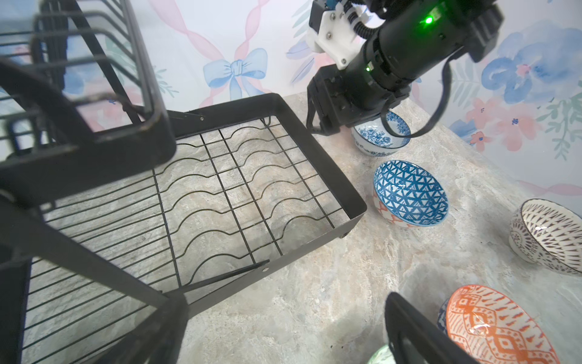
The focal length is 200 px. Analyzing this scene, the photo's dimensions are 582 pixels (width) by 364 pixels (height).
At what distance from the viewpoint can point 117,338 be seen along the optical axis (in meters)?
0.231

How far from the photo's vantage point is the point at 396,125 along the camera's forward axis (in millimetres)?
429

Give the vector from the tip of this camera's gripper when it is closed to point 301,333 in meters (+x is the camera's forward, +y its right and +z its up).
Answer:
(0.158, 0.019, -0.118)

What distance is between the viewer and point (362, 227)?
339 millimetres

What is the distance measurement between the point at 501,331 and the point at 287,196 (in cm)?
32.2

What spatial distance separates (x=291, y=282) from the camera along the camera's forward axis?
283mm

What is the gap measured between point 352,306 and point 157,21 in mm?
500

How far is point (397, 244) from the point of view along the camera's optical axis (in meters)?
0.330

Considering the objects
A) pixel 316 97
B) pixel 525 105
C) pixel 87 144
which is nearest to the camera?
pixel 87 144

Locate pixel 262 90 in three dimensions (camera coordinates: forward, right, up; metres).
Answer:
(0.501, -0.059, 0.223)

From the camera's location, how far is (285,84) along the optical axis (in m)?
0.524

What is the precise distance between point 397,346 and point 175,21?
1.535ft

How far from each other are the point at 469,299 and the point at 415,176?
18.1 centimetres

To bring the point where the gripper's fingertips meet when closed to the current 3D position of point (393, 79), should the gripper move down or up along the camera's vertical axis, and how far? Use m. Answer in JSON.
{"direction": "up", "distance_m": 0.144}

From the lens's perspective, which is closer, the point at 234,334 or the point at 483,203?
the point at 234,334

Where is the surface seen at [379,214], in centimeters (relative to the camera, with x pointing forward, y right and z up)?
(35.7, 16.4, -4.5)

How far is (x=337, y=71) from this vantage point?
229 mm

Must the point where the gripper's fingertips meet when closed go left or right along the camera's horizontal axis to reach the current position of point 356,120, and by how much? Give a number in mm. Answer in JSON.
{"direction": "right", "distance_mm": 81}

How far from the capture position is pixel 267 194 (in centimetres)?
34.4

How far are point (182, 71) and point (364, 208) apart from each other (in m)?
0.404

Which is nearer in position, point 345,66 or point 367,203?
point 345,66

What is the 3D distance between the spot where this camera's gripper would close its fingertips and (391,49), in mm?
201

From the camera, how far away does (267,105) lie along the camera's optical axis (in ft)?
1.408

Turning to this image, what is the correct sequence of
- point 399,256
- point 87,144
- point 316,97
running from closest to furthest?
point 87,144 → point 316,97 → point 399,256

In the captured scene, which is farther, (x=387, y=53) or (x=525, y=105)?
(x=525, y=105)

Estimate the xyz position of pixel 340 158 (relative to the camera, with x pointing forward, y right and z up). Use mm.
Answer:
(418, 112, 54)

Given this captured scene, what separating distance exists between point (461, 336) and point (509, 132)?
476mm
